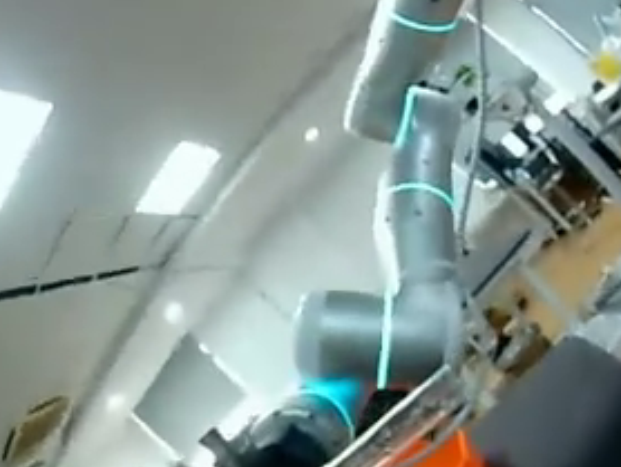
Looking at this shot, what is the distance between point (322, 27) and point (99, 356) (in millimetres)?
3506

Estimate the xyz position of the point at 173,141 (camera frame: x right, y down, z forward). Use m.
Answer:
(-0.880, -0.638, 3.015)

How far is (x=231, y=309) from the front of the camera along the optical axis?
5738 mm

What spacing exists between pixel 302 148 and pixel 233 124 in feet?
4.322

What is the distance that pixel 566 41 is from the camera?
16.296 feet

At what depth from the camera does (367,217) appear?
5.341 meters

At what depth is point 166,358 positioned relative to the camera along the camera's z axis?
593.0cm

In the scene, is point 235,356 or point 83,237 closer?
point 83,237

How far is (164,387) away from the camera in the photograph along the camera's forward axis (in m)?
5.966

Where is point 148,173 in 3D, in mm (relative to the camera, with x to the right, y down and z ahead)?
(-1043, -440, 3002)

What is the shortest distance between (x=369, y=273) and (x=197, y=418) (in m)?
3.002

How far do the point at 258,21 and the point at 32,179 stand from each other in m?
1.593

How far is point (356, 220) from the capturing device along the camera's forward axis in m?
5.366

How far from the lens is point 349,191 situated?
539.7 centimetres

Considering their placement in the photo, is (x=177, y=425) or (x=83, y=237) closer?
(x=83, y=237)

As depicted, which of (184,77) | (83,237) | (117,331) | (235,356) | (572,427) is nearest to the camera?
(572,427)

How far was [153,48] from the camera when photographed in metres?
2.215

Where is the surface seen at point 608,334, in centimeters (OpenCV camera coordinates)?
(117.6, 31.8, 158.4)

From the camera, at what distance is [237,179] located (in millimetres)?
4042

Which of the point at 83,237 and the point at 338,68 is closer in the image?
the point at 83,237

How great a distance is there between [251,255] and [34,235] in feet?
11.210

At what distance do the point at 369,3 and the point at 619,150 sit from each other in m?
3.058

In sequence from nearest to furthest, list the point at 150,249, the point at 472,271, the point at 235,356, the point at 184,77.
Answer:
the point at 472,271
the point at 184,77
the point at 150,249
the point at 235,356
